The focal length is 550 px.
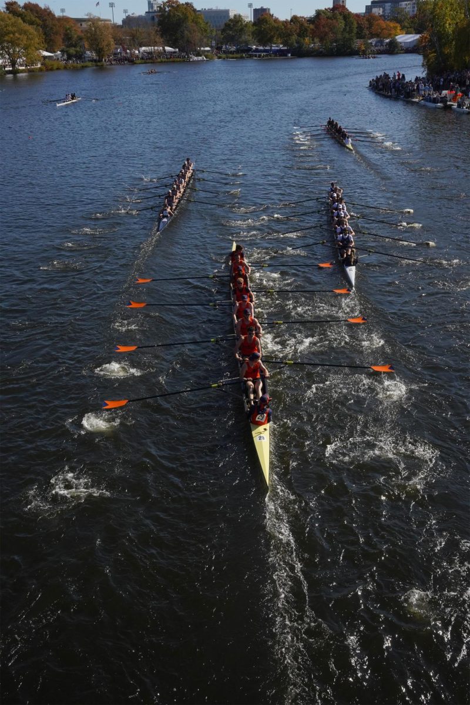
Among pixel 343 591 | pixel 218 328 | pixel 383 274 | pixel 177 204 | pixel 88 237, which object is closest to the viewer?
pixel 343 591

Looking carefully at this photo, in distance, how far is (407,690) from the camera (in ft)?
32.0

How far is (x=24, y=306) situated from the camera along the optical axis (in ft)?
76.5

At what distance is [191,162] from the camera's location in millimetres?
43750

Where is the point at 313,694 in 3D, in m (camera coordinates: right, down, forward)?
(1.40, 6.09, 9.73)

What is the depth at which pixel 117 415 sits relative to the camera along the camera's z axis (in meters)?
16.8

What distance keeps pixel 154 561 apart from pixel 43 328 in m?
12.4

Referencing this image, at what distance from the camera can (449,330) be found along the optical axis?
822 inches

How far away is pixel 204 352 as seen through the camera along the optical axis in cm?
2014

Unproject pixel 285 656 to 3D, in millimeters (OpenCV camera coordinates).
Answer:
(959, 5737, 10305)

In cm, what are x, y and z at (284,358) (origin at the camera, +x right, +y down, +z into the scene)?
(174, 20, 1939)

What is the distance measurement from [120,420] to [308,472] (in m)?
5.95

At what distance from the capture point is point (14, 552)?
12562 mm

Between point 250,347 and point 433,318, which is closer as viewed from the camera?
point 250,347

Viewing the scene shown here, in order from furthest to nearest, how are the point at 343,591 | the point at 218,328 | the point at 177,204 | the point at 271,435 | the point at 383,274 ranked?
1. the point at 177,204
2. the point at 383,274
3. the point at 218,328
4. the point at 271,435
5. the point at 343,591

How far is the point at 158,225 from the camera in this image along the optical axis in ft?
105

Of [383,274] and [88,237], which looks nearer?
[383,274]

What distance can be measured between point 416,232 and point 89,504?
78.9ft

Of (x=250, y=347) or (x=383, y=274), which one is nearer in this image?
(x=250, y=347)

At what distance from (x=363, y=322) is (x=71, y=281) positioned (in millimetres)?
13586

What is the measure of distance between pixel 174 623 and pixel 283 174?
128 ft

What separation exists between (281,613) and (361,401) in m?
7.67

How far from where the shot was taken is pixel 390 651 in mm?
10359
